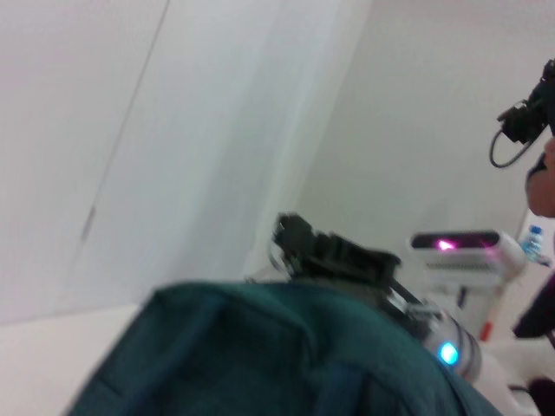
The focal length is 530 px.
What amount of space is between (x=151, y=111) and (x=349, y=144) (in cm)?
92.5

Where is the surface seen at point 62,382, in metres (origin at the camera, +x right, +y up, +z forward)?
(-0.198, -0.163, 0.504)

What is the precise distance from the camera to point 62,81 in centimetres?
51.8

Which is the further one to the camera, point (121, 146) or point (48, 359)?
point (121, 146)

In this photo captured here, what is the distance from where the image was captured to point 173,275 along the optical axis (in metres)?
0.931

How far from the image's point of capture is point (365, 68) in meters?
1.531

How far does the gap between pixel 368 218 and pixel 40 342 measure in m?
1.069

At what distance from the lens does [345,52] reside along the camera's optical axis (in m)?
1.407

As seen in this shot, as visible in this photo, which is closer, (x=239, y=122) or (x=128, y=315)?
(x=128, y=315)

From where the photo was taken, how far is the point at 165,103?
70.0cm

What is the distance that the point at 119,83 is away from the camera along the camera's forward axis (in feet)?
1.962

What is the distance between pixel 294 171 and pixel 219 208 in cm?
42.1

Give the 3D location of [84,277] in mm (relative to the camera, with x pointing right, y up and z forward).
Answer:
(-242, -87, 686)

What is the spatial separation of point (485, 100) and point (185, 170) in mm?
1017

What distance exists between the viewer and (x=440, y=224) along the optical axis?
1475 mm

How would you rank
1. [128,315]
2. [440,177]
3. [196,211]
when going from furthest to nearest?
[440,177] > [196,211] > [128,315]

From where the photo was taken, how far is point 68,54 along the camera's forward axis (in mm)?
510

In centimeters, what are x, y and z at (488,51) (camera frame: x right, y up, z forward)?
(60.7, 44.7, 149.8)

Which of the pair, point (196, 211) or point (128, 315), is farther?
point (196, 211)

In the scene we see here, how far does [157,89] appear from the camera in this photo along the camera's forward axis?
67.0cm

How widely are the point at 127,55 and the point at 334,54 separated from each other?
0.825 m

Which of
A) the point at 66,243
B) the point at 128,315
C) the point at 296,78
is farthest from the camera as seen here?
the point at 296,78

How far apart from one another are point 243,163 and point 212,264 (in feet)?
0.726
